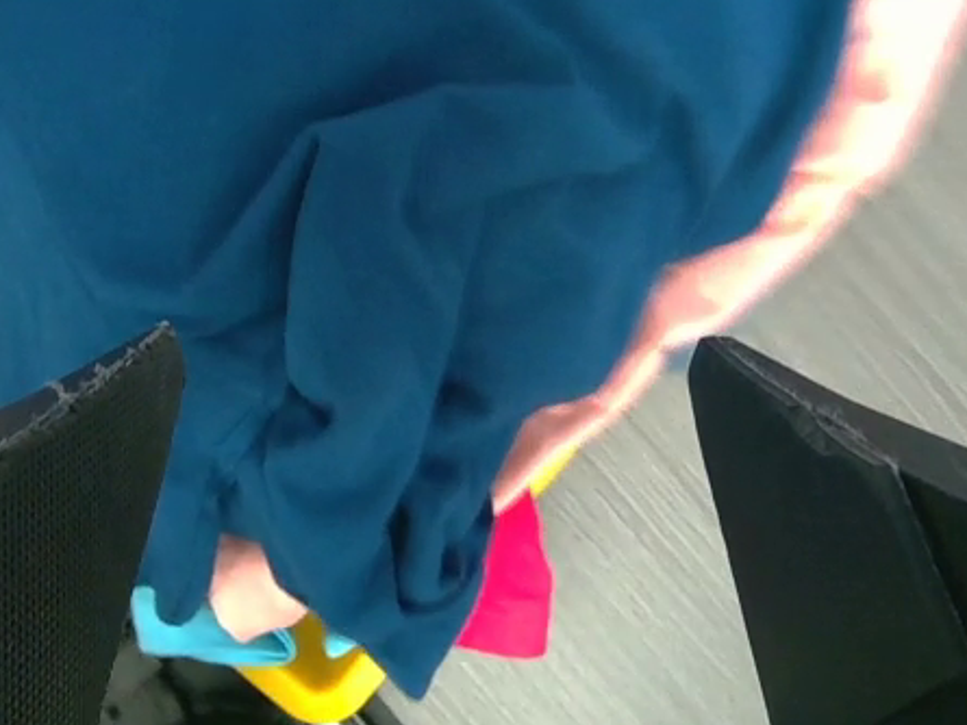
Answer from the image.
If the image were mistakenly rotated a full 360 degrees, which side of centre would the teal cloth located at (190, 626) land on, left or right? Format: JSON
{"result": "left"}
If the teal cloth located at (190, 626) gets towed away from the middle of the image, which side goes first, right or left? Format: JSON
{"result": "left"}
